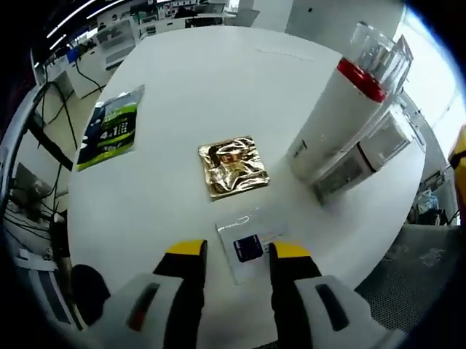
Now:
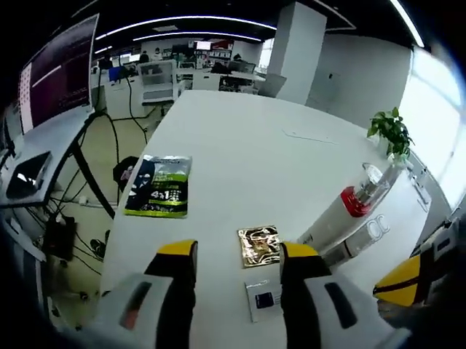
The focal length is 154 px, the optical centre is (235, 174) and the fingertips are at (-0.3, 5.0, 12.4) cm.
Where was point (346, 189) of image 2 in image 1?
[343, 61]
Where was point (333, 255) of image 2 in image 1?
[343, 170]
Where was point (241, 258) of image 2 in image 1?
[205, 186]
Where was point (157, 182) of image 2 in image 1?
[107, 123]
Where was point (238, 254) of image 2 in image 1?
[201, 181]
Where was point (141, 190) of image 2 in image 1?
[91, 138]
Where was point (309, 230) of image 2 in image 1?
[300, 136]
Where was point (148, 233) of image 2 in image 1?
[99, 180]
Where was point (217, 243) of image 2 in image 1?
[174, 173]
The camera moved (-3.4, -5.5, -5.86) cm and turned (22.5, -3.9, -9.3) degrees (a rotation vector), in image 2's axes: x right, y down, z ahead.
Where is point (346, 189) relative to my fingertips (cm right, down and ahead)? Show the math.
In image 1: (343, 61)
Lens distortion: too large to triangulate
Estimated depth ≈ 14.2 cm
Right of the camera ≈ 12.8 cm
Down from the camera ≈ 1.7 cm
Offset = (right, down, depth) − fingertips = (12.8, 1.7, 14.2) − (-0.3, 5.0, 12.4) = (13.1, -3.3, 1.8) cm
Between the fingers? no
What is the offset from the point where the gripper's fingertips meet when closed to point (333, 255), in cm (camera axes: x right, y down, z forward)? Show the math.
In image 1: (343, 170)
Lens distortion: too large to triangulate
Estimated depth ≈ 15.1 cm
Right of the camera ≈ 12.9 cm
Down from the camera ≈ 10.7 cm
Offset = (right, down, depth) − fingertips = (12.9, 10.7, 15.1) − (-0.3, 5.0, 12.4) = (13.2, 5.7, 2.7) cm
Between the fingers? no
